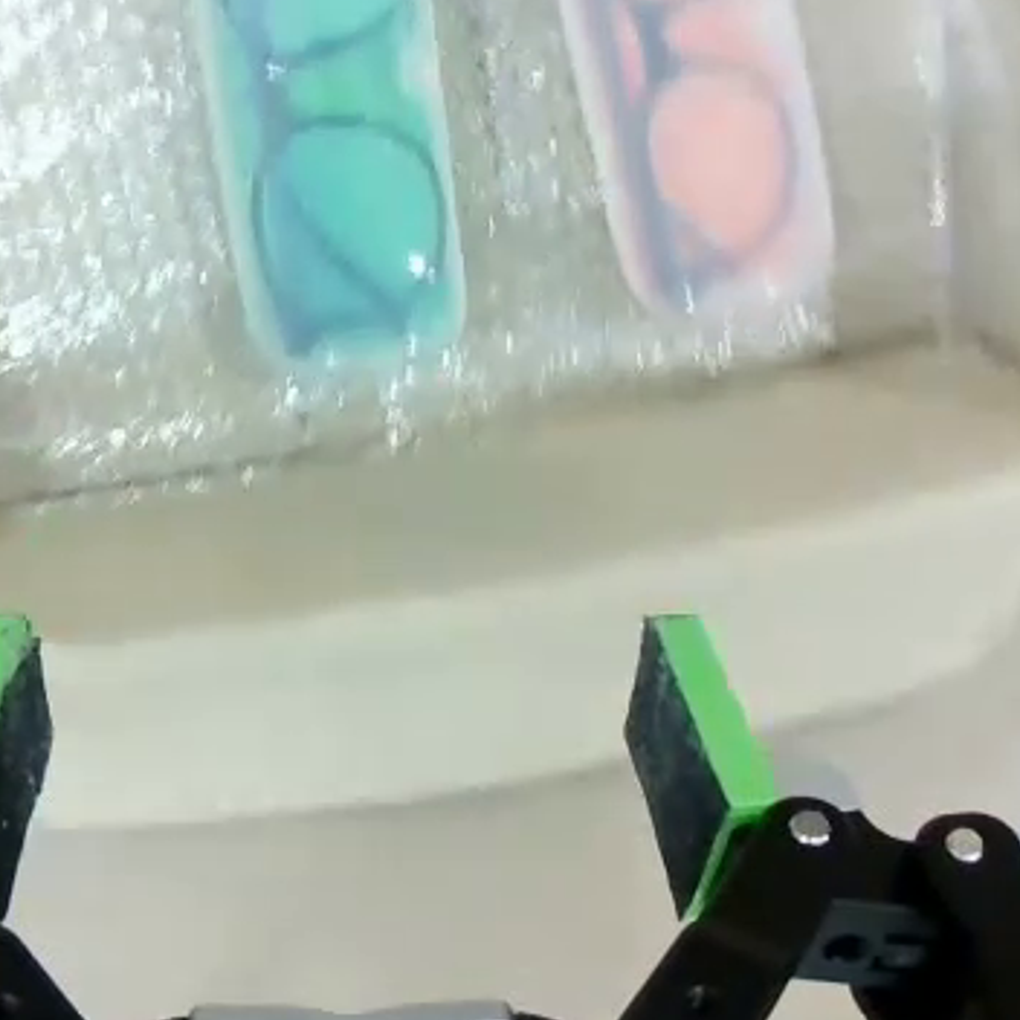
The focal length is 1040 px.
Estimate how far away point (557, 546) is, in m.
0.242
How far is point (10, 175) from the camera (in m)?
0.289
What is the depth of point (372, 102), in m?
0.259
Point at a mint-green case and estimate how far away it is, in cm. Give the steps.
Location: (323, 70)
Opposite edges: (206, 92), (433, 62)
Apparent span = sqrt((433 - 206)^2 + (92 - 62)^2) = 229 px
Real span: about 6.0 cm
Depth = focal length * real span / apparent span = 1040 * 6.0 / 229 = 27.2 cm
